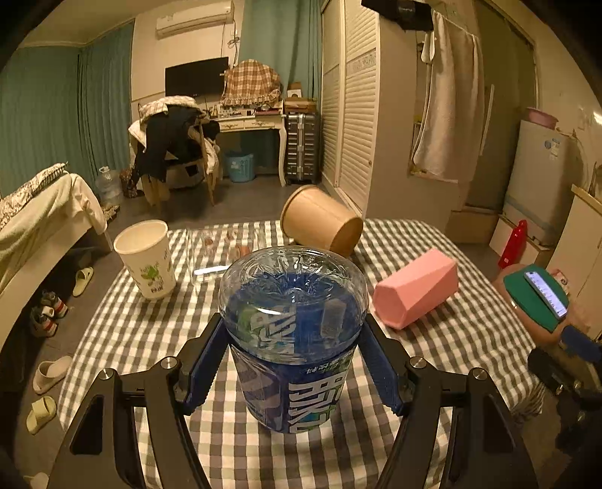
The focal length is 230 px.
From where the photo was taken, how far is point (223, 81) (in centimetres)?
182.8

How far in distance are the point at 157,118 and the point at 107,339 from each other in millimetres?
1430

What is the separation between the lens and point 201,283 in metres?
0.280

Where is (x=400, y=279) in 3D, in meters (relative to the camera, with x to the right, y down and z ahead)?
(0.107, 0.021, 0.210)

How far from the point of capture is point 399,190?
3.591 ft

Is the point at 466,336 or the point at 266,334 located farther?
the point at 466,336

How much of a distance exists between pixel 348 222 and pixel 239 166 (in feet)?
7.196

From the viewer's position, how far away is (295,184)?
2.206 m

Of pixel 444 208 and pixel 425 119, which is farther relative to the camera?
pixel 444 208

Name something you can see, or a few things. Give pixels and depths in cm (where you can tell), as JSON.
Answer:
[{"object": "blue label", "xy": [294, 339], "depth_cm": 8.1}, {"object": "clear glass container", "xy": [218, 252]}]

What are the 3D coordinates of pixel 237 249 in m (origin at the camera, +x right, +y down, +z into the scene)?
(-0.064, -0.010, 0.261)

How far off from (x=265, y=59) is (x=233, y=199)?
1589mm

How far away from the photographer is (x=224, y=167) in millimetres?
2301

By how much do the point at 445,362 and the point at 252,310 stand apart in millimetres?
210

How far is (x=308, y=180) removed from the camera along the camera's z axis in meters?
2.217

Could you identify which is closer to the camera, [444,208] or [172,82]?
[444,208]

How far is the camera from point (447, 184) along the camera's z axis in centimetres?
108.1

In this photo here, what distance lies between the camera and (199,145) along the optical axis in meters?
1.462
